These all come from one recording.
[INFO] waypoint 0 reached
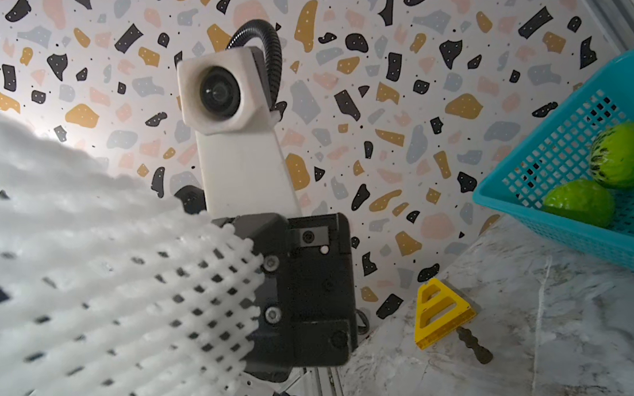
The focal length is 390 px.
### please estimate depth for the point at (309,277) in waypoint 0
0.184 m

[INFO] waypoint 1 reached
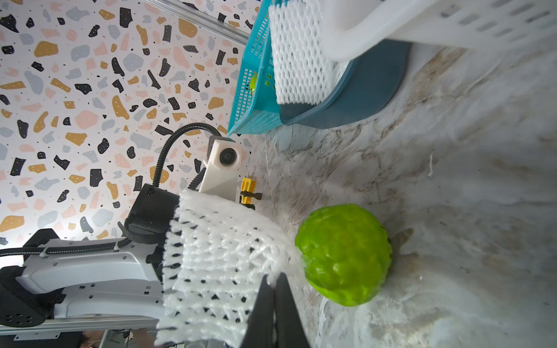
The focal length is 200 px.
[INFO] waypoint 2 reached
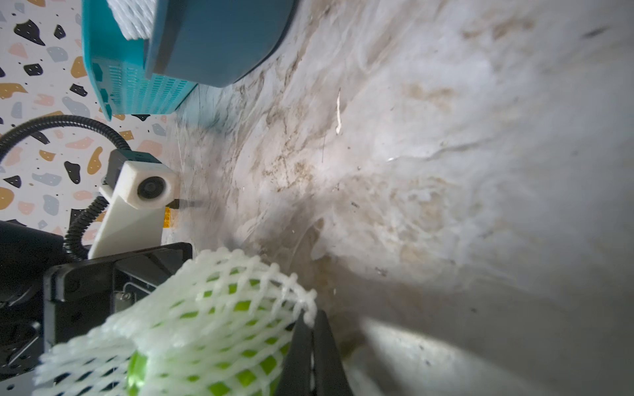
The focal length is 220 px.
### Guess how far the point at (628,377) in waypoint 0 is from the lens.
0.376 m

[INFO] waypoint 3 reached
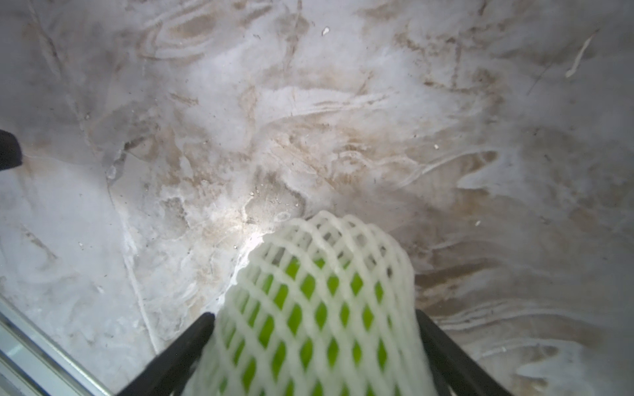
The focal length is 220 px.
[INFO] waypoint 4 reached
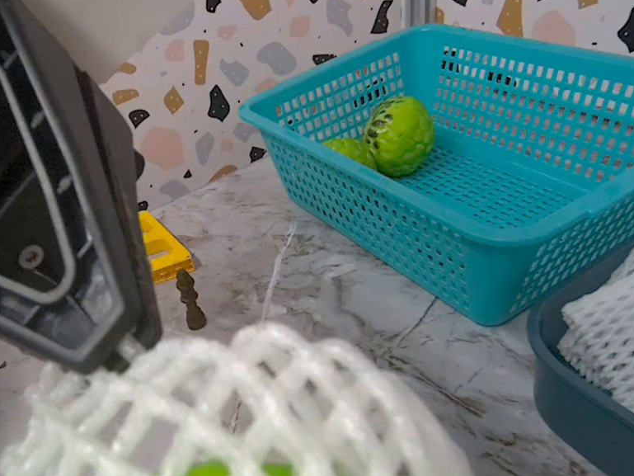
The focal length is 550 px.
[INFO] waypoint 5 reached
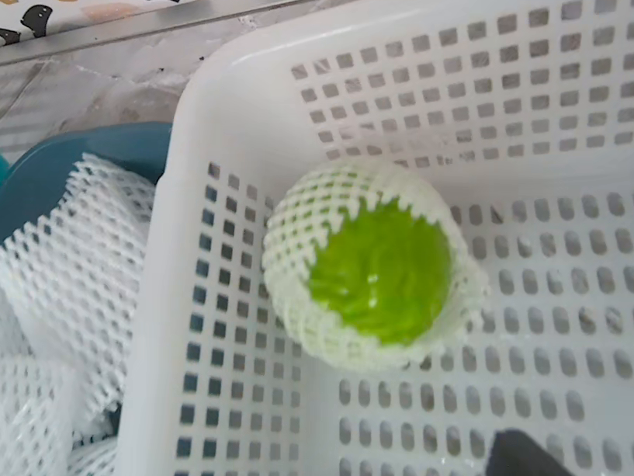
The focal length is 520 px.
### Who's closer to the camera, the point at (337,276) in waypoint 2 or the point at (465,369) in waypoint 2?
the point at (465,369) in waypoint 2

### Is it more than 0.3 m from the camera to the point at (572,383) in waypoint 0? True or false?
true

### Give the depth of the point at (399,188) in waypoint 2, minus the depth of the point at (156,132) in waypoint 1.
-0.617 m

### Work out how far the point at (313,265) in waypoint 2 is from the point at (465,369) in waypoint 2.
0.068 m

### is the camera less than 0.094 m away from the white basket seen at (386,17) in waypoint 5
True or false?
false

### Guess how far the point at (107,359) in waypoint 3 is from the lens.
0.159 m

